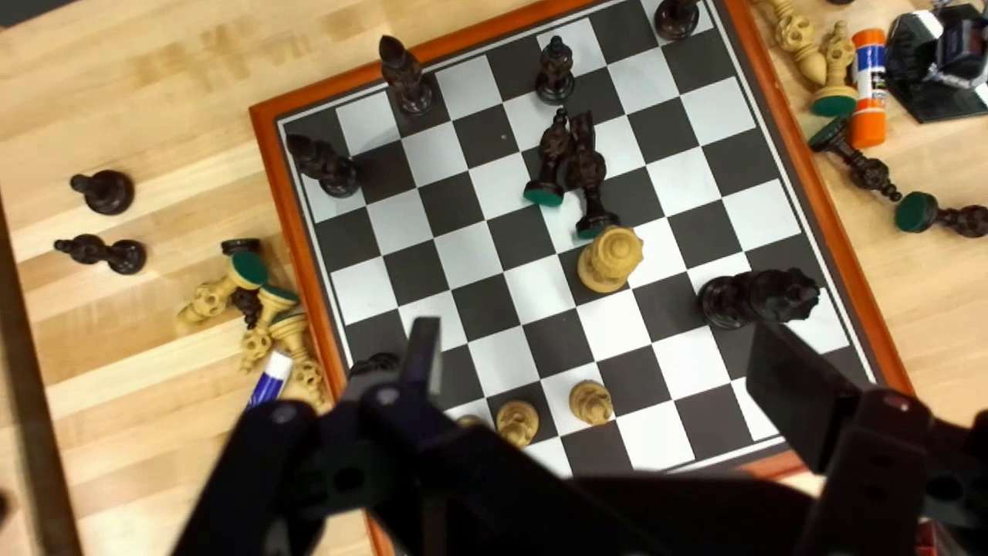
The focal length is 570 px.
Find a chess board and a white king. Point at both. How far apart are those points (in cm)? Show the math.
Chess board: at (825, 201), depth ≈ 39.1 cm
White king: at (610, 258), depth ≈ 29.8 cm
Offset in the image plane ≈ 17.2 cm
Depth offset = 39.1 - 29.8 = 9.3 cm
Straight-line distance = √(offset in the image plane² + depth offset²) = √(17.2² + 9.3²) = 19.6 cm
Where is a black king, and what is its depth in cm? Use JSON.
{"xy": [761, 297], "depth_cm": 29.0}
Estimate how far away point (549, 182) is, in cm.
37.7
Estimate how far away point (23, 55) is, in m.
0.482
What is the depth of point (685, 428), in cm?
37.8
